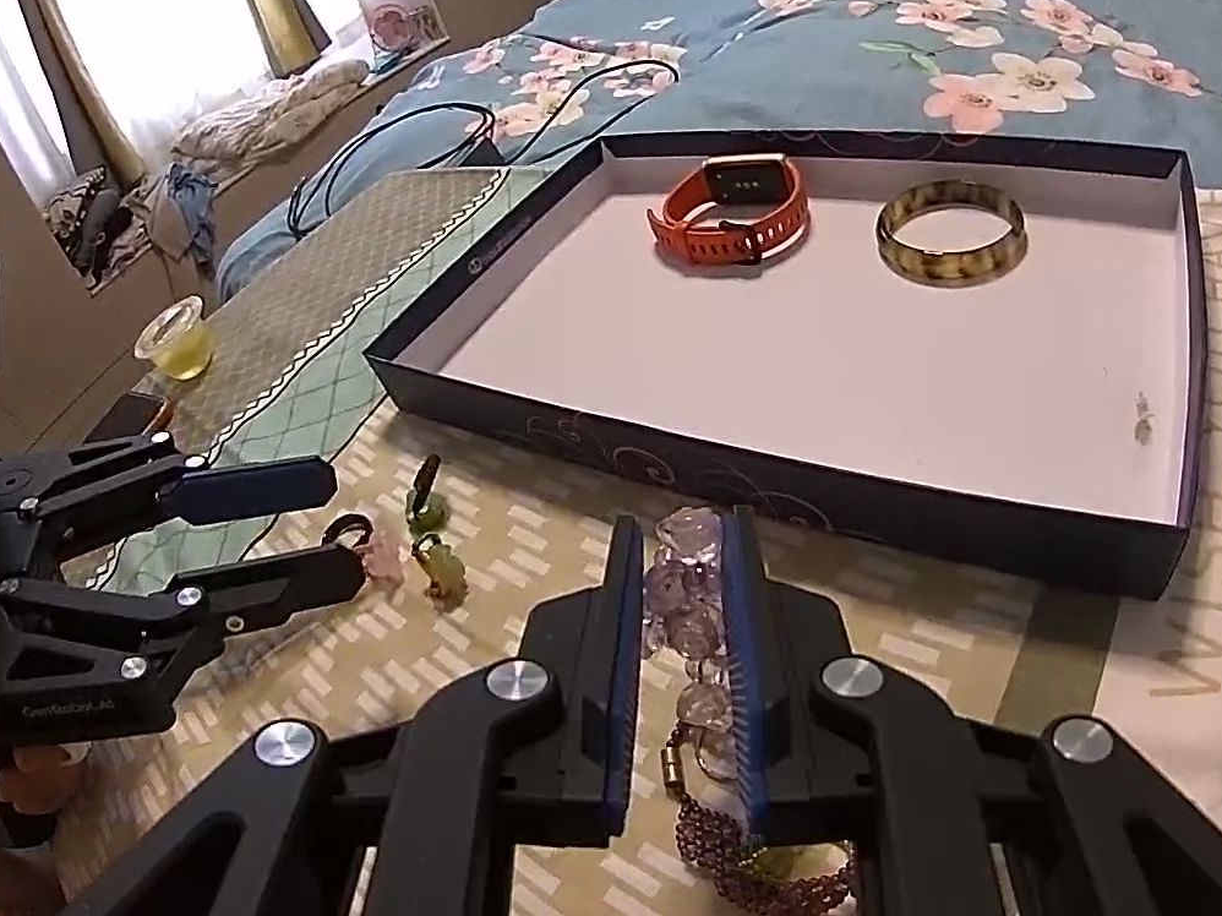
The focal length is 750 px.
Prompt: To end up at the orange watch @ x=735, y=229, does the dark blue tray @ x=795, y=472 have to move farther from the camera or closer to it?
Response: Farther.

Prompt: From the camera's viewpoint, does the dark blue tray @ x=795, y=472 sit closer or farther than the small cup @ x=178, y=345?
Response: Closer.

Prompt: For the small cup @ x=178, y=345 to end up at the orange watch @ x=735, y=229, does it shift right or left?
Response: Right.

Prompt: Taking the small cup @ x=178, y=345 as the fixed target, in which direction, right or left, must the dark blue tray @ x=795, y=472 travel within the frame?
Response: Left.

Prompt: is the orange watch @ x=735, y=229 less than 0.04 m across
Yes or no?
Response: No.

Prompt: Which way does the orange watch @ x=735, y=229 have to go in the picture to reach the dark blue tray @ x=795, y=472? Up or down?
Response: Down.

